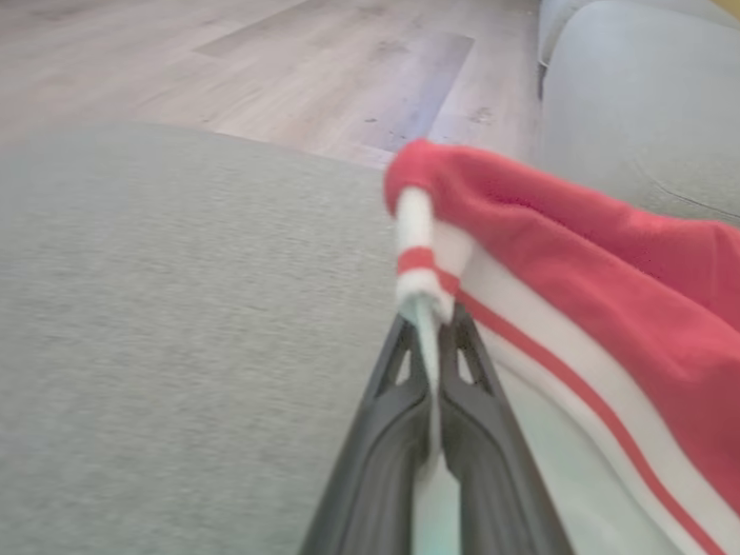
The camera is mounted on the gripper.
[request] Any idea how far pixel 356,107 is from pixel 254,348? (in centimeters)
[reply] ~123 centimeters
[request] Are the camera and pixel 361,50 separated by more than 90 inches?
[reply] No.
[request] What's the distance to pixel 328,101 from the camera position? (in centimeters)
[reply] Roughly 135 centimeters.
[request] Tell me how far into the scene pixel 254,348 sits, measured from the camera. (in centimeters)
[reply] Roughly 20 centimeters.
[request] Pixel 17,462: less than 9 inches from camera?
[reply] Yes.
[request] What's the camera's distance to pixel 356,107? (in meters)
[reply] Approximately 1.34 meters.
